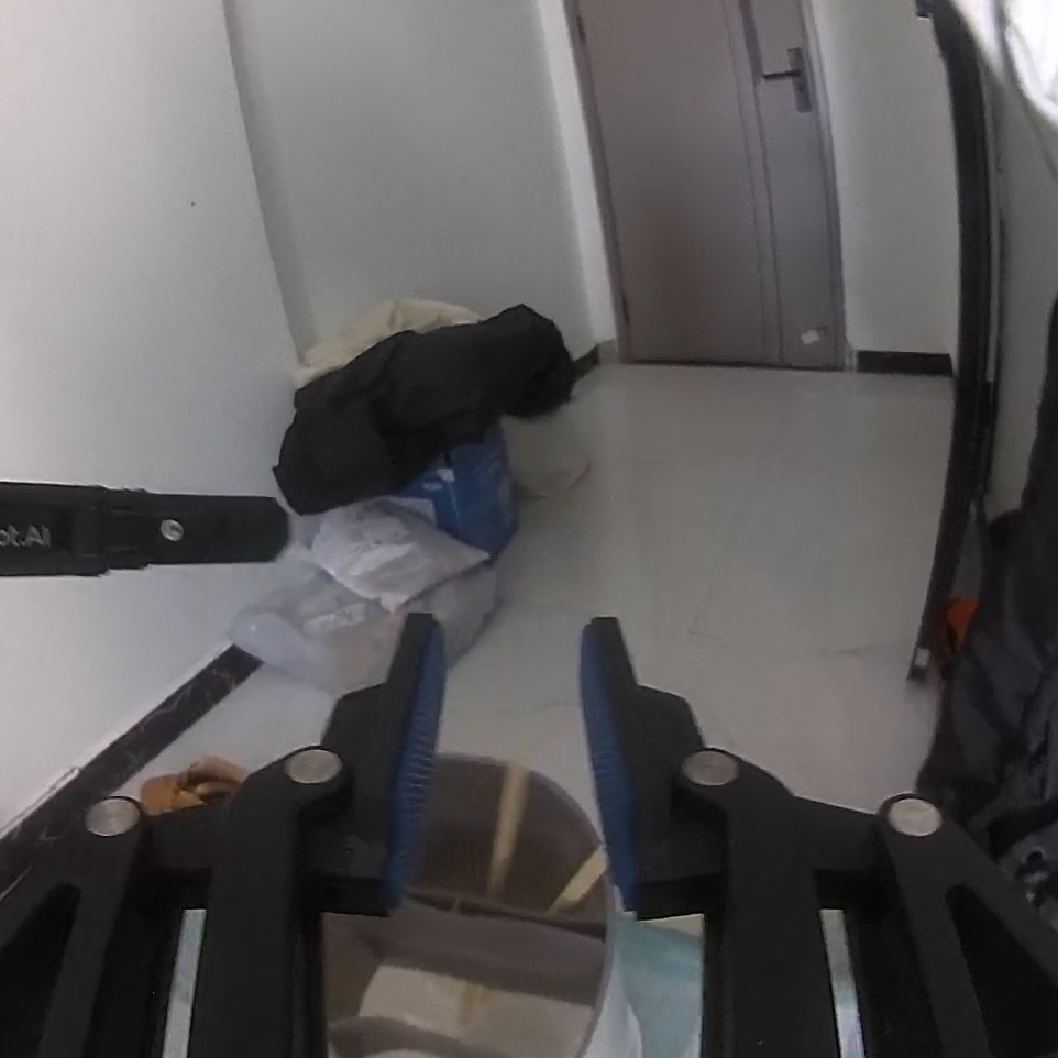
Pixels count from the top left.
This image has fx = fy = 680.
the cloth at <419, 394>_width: 21.7 centimeters.
